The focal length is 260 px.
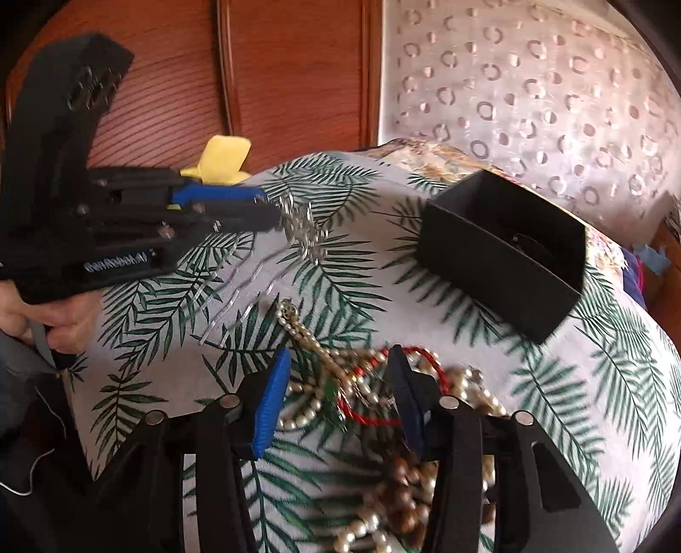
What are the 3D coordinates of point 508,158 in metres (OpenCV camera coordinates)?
(1.235, -0.939, 1.453)

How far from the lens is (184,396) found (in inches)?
5.29

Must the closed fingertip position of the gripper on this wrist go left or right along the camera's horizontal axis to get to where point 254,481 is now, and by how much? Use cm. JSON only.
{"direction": "left", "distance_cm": 4.5}

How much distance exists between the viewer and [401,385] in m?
0.094

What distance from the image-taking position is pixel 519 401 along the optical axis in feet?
0.407

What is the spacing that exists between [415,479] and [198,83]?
0.956 metres

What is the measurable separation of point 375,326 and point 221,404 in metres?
0.117

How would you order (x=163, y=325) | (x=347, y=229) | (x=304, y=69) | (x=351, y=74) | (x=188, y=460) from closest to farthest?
(x=188, y=460) < (x=163, y=325) < (x=347, y=229) < (x=304, y=69) < (x=351, y=74)

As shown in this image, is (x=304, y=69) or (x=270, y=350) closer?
(x=270, y=350)

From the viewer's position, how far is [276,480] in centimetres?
10.4

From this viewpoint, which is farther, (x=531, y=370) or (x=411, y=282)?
(x=411, y=282)

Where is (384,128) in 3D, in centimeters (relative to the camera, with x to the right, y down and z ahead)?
(39.9, -140.5, 199.4)

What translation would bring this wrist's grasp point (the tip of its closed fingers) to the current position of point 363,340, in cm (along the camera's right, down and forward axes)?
(1.4, -0.3, 3.4)

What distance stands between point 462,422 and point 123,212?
0.489 feet

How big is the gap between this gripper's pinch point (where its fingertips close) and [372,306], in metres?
0.061

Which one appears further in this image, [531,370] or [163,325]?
[163,325]

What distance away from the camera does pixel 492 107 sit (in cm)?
128.8

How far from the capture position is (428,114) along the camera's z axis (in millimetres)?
1663

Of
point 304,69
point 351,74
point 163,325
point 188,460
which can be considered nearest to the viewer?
point 188,460

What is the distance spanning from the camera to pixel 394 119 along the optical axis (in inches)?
74.08

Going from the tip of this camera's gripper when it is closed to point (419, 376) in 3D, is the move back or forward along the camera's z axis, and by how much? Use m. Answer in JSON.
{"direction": "back", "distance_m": 0.037}

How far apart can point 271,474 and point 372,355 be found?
91 millimetres

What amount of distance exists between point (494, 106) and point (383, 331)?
6.597ft

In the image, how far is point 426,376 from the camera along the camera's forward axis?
0.304 ft

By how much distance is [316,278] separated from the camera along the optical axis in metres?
0.200

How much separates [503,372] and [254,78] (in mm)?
973

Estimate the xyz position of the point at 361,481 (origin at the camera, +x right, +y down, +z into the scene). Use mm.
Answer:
(11, 97, 105)
